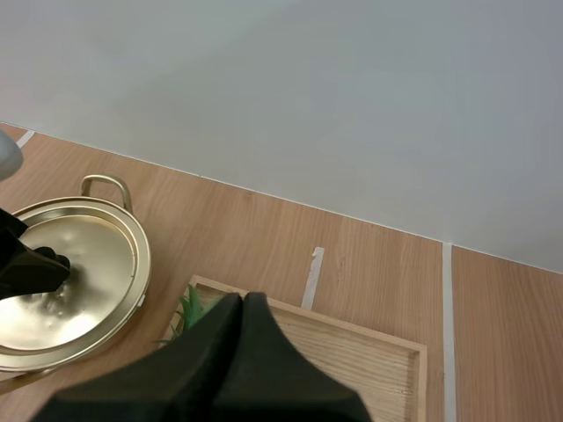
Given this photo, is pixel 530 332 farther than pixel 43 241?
Yes

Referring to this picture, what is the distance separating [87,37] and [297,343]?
1.222ft

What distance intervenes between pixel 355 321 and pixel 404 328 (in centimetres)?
5.5

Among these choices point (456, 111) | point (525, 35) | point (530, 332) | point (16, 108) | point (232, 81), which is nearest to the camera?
point (525, 35)

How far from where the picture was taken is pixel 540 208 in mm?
358

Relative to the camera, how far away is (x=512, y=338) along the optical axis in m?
0.388

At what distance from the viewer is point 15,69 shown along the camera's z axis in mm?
399

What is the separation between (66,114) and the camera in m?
0.446

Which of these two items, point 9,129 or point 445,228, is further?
point 9,129

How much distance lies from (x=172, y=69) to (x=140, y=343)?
28.1cm

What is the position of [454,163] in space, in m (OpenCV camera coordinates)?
(0.171, -0.051, 0.339)

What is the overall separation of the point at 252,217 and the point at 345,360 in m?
0.206

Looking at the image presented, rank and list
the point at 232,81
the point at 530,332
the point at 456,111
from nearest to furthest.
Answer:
the point at 456,111 < the point at 232,81 < the point at 530,332

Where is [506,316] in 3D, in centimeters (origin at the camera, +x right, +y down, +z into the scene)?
(26.6, 12.1, 40.3)

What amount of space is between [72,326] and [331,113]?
11.77 inches

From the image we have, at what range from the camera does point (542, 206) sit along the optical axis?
13.94 inches

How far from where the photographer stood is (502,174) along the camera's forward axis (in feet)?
1.093

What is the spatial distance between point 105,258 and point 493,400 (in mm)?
417

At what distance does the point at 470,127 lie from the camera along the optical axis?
0.299m

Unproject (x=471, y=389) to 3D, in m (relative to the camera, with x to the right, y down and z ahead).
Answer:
(0.197, 0.184, 0.354)

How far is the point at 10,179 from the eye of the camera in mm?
447

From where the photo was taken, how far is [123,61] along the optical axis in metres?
0.344

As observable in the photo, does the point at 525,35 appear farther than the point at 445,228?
No
